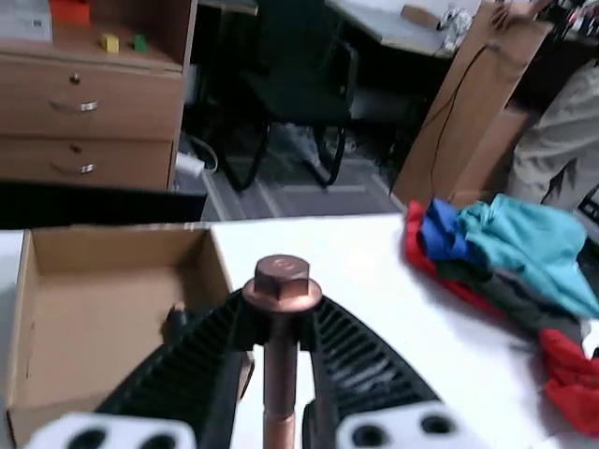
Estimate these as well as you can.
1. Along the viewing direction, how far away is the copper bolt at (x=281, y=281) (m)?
0.12 m
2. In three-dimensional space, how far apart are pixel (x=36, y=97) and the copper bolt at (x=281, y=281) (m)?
1.46 m
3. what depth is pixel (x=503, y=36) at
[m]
2.07 m
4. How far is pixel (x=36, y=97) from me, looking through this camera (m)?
1.27 m
